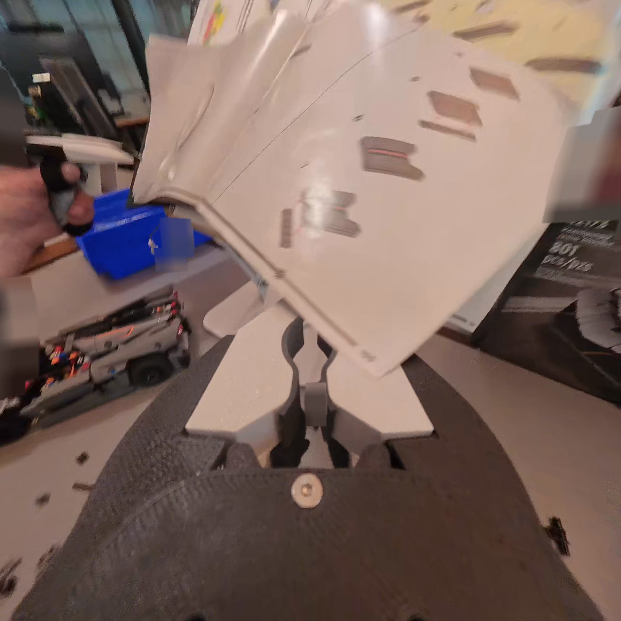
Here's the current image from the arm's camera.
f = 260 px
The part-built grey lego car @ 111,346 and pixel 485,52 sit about 42.7 cm from each other.
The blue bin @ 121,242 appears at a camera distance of 48.7 cm.
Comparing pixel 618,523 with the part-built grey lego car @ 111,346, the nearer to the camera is pixel 618,523.
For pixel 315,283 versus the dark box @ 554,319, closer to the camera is pixel 315,283.
